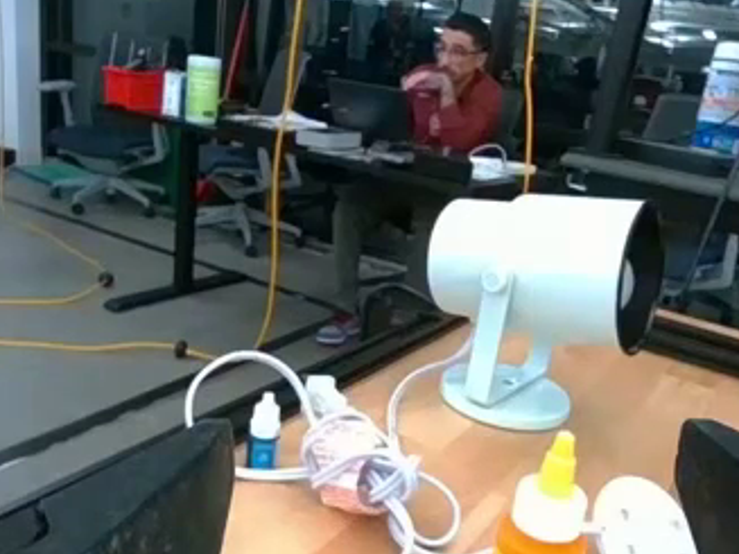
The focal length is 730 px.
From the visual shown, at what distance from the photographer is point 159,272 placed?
3503 millimetres

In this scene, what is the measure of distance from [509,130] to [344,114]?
1.899 feet

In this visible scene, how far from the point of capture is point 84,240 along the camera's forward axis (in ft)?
12.470

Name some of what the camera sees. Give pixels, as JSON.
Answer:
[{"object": "cable", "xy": [640, 539]}]

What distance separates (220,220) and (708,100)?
9.059 feet

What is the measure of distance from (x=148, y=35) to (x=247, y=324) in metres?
2.113

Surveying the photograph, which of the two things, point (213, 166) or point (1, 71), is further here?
point (1, 71)

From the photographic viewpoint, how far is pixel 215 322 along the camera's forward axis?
3018 mm

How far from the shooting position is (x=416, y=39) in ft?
10.801

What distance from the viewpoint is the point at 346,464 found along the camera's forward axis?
38.4cm

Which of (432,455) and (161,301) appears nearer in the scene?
(432,455)

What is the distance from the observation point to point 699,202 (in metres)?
0.993

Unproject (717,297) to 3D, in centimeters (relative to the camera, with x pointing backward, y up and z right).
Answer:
(-103.0, -3.0, 49.9)

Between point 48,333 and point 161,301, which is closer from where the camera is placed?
point 48,333

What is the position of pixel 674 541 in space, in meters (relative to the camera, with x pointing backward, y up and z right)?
(-0.374, -0.141, 0.163)

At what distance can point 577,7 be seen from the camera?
275.5cm

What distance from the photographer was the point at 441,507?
41.9cm

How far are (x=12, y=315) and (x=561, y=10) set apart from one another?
7.768ft
